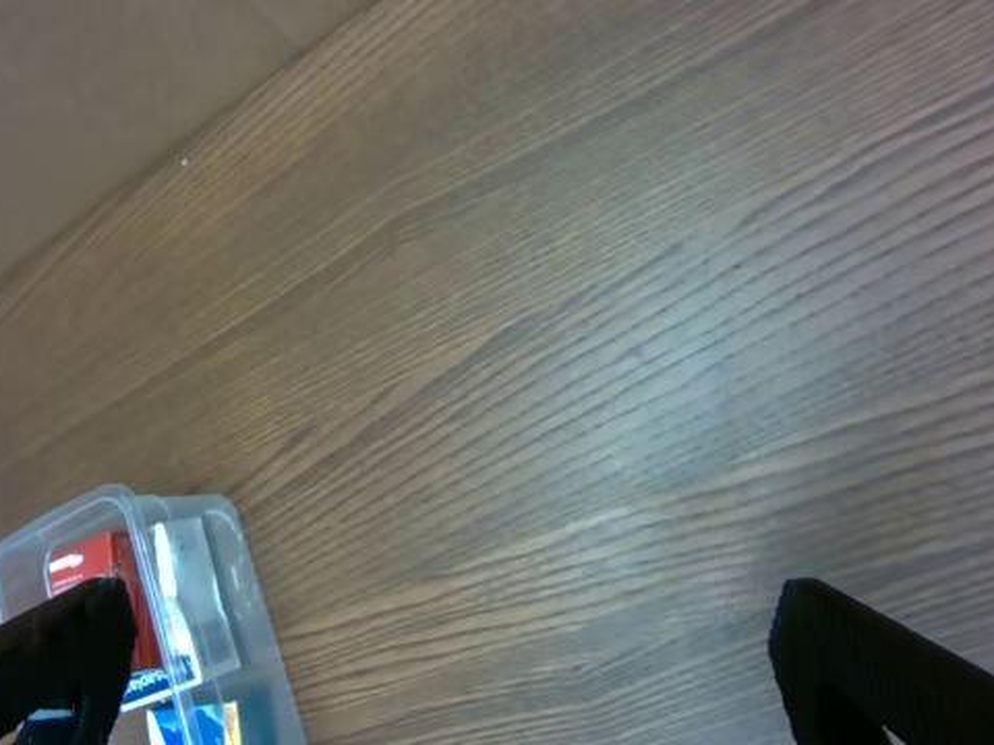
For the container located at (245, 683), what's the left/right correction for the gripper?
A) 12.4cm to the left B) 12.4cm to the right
A
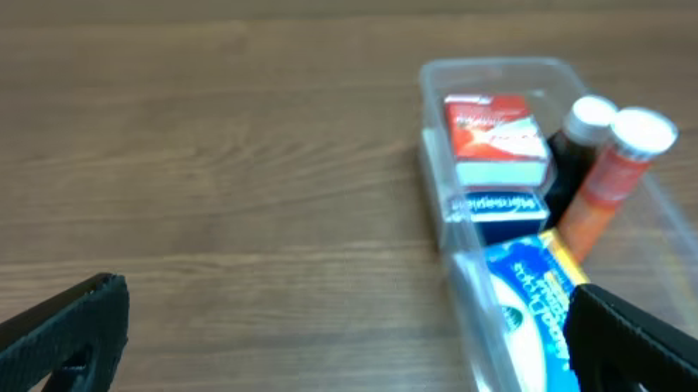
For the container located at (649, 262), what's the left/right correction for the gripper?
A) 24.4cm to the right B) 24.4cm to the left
A
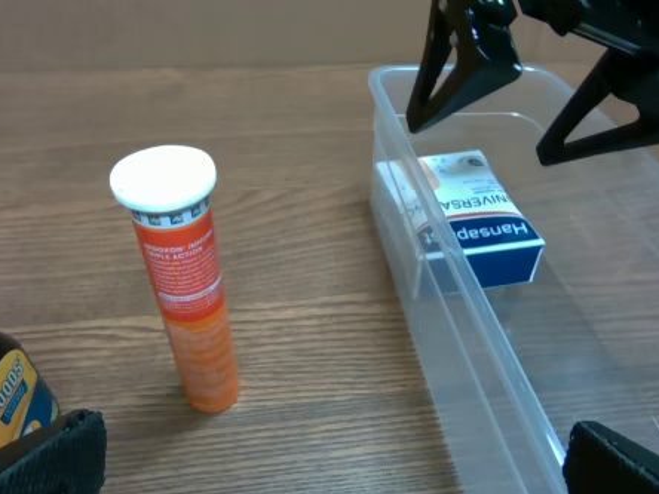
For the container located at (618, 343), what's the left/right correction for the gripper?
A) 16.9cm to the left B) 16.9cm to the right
B
